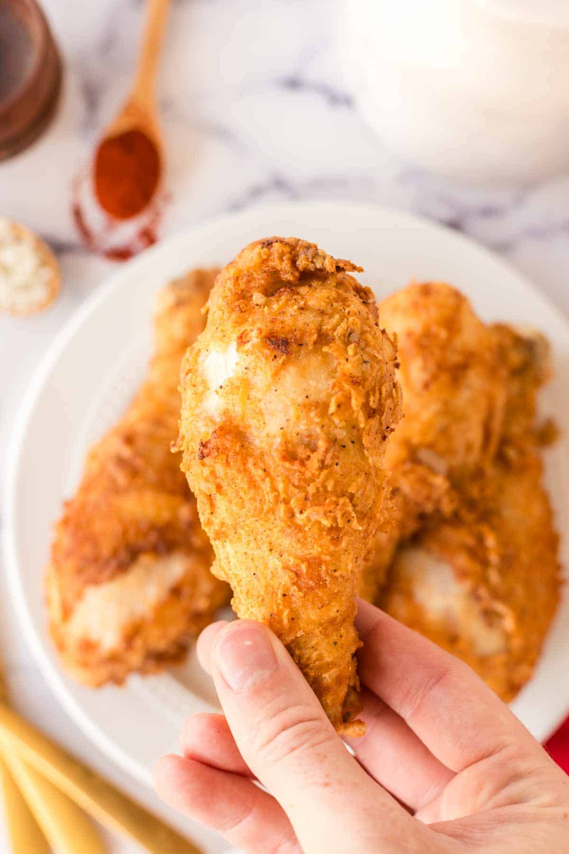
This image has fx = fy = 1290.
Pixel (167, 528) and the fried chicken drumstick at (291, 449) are fifteen centimetres apart.
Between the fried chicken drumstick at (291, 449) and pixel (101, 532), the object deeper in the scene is pixel (101, 532).
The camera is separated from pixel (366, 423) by thirty-two centimetres.
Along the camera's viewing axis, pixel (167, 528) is forty-six centimetres out.
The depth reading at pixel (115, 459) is forty-six centimetres.
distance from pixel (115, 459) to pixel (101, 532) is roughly three centimetres
